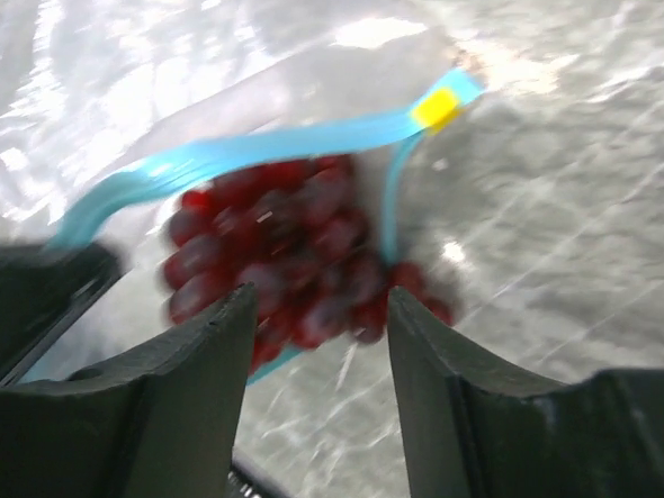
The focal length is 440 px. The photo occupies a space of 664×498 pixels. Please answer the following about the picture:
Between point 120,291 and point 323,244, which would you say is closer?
point 323,244

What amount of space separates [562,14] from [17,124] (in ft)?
1.479

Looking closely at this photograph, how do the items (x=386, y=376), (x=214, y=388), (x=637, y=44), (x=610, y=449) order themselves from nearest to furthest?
(x=610, y=449), (x=214, y=388), (x=637, y=44), (x=386, y=376)

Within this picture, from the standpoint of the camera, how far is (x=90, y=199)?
0.144 metres

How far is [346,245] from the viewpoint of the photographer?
19.9 cm

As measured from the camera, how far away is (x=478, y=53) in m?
0.193

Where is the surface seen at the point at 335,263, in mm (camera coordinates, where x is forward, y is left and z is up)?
(196, -2, -6)

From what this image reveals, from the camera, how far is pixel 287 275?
0.578ft

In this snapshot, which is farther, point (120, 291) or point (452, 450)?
point (120, 291)

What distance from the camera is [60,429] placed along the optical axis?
0.049 m

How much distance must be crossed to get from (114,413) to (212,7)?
26.9 centimetres

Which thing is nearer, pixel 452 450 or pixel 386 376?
pixel 452 450

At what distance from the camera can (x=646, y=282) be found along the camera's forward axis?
0.585 ft

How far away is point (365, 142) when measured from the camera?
0.152 metres

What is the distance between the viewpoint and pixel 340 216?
0.201 meters

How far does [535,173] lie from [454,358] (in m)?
0.135

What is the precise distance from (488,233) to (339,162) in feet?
0.259

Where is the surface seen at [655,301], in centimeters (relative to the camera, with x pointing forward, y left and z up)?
(17.8, -13.2, -2.2)

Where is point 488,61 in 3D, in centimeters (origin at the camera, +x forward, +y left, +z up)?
(19.1, -6.9, 8.2)

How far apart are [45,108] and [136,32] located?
13.9cm

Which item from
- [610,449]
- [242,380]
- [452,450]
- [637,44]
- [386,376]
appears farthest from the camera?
[386,376]

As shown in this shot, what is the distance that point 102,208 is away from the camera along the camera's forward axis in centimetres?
14.6

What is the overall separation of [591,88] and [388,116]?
8.7 cm
